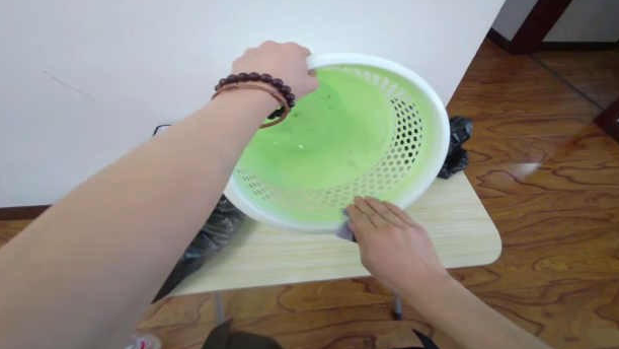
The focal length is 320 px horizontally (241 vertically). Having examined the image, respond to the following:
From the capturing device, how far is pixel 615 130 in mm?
1328

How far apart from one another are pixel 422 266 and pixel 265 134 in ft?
1.264

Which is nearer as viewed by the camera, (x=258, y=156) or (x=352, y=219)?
(x=352, y=219)

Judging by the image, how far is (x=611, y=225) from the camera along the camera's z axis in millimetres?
1078

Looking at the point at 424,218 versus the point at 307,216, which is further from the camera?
the point at 424,218

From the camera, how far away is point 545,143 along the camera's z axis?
1322 millimetres

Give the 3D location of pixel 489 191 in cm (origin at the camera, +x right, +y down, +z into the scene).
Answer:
(63.6, 8.0, 112.9)

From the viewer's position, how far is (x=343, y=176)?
52.4cm

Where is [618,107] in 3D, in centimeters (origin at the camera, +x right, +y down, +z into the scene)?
(135.4, -37.7, 125.2)

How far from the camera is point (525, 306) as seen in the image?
0.918m

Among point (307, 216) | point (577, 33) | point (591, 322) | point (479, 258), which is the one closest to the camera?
point (307, 216)

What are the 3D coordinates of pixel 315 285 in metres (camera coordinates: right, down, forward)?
(0.021, 0.371, 0.939)

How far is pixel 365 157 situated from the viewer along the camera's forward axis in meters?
0.558

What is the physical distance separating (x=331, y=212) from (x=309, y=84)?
0.238 metres

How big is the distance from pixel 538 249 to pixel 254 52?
114.3 centimetres

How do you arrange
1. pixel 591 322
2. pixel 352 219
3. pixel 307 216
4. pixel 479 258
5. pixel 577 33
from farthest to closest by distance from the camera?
pixel 577 33 → pixel 591 322 → pixel 479 258 → pixel 307 216 → pixel 352 219

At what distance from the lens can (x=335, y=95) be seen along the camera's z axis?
23.99 inches

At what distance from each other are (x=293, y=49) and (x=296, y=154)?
313mm

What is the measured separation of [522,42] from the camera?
1.749 metres

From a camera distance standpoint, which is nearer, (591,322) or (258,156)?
(258,156)

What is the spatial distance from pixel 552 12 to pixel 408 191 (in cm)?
206.3

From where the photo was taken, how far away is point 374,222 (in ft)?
1.244

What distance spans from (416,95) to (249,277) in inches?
15.26
